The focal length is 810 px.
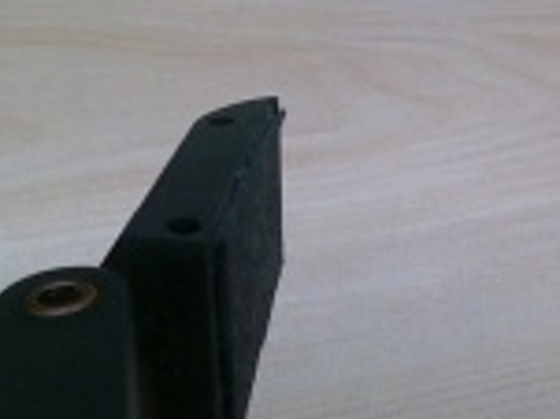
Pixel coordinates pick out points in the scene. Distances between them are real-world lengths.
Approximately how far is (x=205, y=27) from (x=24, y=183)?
6.5cm

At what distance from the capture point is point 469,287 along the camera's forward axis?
0.624 ft

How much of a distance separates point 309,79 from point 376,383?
0.281ft

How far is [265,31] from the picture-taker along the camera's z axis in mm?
226

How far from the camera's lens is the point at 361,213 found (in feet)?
0.649

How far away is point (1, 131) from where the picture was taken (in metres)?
0.199

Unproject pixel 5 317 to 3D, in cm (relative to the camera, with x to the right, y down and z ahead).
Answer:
(-2.4, 0.9, 7.6)

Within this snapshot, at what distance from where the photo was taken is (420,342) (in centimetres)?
18.2

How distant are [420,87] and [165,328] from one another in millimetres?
154

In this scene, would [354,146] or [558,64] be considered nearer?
[354,146]

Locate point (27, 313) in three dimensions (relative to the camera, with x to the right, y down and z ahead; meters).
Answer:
(-0.022, 0.009, 0.077)

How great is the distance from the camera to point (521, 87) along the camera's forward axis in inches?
8.91

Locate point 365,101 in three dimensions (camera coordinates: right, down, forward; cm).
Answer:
(2.4, -2.9, 21.7)

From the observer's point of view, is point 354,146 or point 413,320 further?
point 354,146

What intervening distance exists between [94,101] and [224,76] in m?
0.033

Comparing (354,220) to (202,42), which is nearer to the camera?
(354,220)

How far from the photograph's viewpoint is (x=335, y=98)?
21.6cm

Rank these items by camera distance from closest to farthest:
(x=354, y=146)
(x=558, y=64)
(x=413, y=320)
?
(x=413, y=320), (x=354, y=146), (x=558, y=64)

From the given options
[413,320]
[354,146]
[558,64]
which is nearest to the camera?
[413,320]

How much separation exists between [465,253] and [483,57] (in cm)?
6.8

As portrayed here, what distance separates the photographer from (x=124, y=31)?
0.220m

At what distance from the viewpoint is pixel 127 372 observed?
0.068 meters
